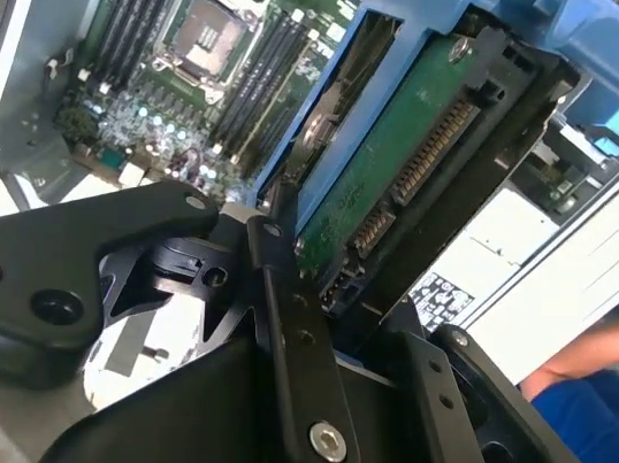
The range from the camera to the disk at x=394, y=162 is 10.8 centimetres.
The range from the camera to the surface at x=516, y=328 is 63.5 centimetres.
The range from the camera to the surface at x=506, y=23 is 9.4 centimetres.
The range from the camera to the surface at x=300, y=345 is 8.2 centimetres.
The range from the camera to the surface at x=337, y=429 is 6.9 centimetres.
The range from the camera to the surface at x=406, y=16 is 13.2 centimetres.
